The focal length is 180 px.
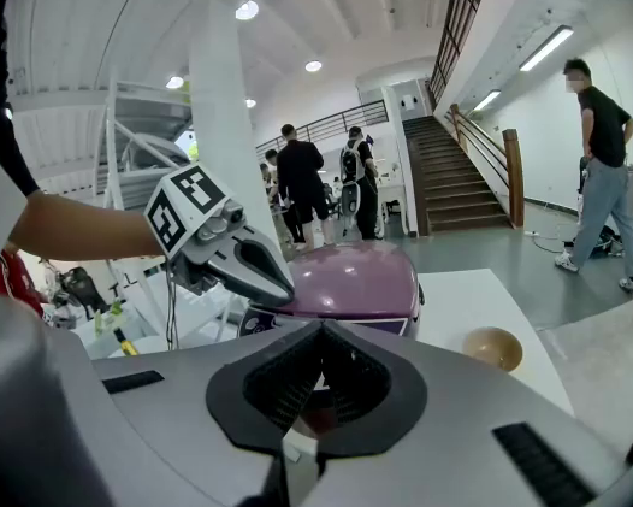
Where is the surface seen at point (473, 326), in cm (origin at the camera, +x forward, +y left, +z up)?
(34.4, -37.5, -18.9)

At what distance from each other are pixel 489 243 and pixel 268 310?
93.71 inches

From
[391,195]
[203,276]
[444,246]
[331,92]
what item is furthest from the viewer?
[331,92]

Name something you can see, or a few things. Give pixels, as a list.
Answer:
- cooker (356, 273)

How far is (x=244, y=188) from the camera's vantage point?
0.887 meters

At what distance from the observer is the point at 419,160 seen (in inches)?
75.80

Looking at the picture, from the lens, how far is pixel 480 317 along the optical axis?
357 millimetres

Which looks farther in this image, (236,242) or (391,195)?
(391,195)

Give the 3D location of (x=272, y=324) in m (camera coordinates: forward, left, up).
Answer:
(0.216, 0.054, -0.088)

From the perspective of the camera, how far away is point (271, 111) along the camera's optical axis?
6011 millimetres

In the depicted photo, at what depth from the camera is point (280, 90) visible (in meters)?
5.524

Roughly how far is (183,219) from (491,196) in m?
3.508

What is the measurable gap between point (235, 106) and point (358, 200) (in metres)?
1.781

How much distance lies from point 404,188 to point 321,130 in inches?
212.22

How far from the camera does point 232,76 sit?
709 mm

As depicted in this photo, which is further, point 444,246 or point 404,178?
point 404,178

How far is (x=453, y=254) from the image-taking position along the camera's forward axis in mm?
1642

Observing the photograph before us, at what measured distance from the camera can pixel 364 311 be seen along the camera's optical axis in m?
0.194
